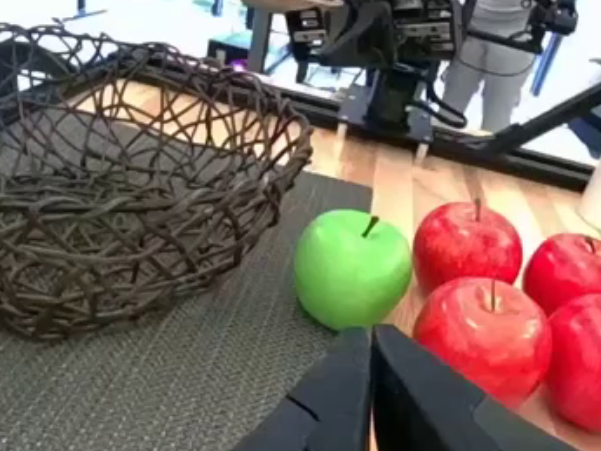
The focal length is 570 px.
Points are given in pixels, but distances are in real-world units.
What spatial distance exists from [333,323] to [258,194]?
116mm

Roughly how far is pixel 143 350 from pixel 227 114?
8.95 inches

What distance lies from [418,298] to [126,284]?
0.775ft

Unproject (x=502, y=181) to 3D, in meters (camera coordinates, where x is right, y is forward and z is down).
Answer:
(0.254, 0.705, -0.054)

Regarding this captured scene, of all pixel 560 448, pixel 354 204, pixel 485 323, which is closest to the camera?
pixel 560 448

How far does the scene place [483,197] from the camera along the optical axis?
2.113 feet

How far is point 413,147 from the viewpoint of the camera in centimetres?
73.9

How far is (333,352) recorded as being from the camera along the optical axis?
9.1 cm

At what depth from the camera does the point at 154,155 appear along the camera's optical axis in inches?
19.64

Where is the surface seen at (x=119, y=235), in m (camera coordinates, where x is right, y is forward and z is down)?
(-0.079, 0.248, 0.005)

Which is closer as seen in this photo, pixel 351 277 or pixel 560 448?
pixel 560 448

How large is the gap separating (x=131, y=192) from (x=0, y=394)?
230 millimetres

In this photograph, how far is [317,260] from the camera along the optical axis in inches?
13.85

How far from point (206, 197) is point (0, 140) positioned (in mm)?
327

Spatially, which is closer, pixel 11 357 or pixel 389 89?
pixel 11 357

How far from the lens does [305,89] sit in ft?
2.558

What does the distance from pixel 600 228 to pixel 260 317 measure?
1.529ft

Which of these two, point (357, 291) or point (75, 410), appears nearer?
point (75, 410)

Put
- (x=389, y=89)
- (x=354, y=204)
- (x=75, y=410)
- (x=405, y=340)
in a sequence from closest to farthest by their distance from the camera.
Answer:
(x=405, y=340) → (x=75, y=410) → (x=354, y=204) → (x=389, y=89)

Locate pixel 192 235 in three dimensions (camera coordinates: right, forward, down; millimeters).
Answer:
(-54, 285, 5)

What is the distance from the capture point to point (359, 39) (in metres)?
0.540

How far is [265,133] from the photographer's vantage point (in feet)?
1.441

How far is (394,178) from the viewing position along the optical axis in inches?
25.12
